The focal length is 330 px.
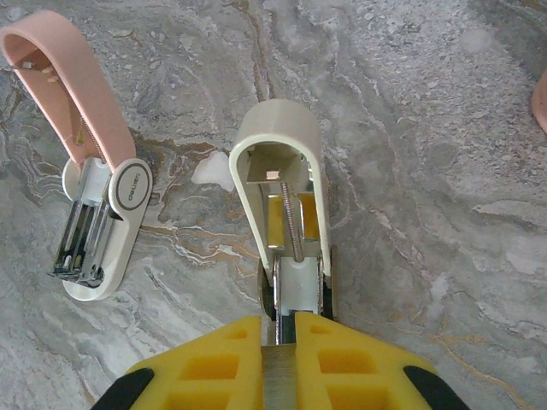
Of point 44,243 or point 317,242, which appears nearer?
point 317,242

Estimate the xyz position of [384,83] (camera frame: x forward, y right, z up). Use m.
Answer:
(0.146, 0.048, 0.054)

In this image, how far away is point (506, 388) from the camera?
11.3 cm

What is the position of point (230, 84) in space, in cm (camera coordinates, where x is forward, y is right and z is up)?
(16.3, -2.2, 5.9)

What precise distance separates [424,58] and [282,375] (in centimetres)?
13.9

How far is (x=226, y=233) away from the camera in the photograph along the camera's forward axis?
14.6 cm

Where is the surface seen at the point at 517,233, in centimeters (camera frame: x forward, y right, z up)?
(12.2, 9.0, -1.0)

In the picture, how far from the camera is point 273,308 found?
0.118m

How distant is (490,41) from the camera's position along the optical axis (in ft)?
0.461

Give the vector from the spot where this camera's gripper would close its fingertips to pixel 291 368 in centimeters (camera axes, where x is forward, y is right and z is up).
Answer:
(0.2, 0.4, -1.1)

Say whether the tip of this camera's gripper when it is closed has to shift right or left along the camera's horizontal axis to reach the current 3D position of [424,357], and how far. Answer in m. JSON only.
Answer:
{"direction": "right", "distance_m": 0.053}

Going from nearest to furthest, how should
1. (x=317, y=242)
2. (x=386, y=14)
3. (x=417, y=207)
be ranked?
(x=317, y=242), (x=417, y=207), (x=386, y=14)

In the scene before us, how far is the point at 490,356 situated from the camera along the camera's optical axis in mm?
116

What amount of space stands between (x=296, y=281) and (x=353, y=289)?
0.096 ft

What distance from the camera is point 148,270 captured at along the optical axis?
5.92 inches

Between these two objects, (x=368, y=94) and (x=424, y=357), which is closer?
(x=424, y=357)

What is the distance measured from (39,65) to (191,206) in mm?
75

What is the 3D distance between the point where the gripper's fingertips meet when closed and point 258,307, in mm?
44

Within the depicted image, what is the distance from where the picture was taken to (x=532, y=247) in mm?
120

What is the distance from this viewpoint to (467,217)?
0.127m

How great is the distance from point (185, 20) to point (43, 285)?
154 mm

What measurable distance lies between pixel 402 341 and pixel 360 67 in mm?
117

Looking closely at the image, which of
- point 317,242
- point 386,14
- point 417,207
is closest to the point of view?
point 317,242

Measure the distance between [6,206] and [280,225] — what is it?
16.1 centimetres

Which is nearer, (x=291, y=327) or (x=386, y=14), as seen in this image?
(x=291, y=327)

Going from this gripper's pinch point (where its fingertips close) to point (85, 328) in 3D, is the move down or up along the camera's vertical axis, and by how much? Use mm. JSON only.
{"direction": "down", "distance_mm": 21}

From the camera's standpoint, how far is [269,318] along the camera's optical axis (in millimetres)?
132
